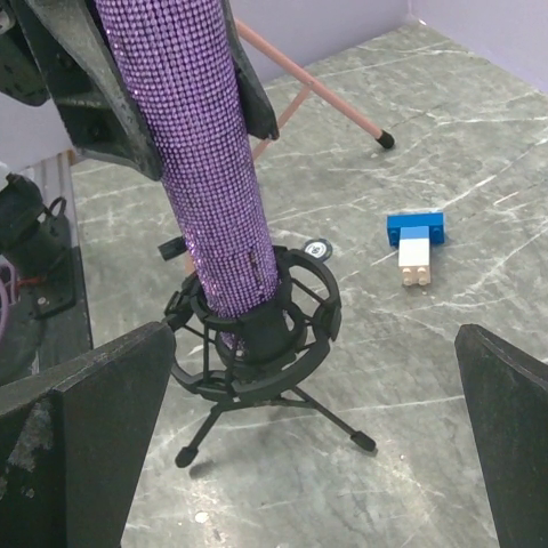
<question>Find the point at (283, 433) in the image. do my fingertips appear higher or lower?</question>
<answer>higher</answer>
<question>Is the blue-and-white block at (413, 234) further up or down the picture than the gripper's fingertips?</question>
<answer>up</answer>
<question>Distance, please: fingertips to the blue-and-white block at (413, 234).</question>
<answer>about 0.418 meters</answer>
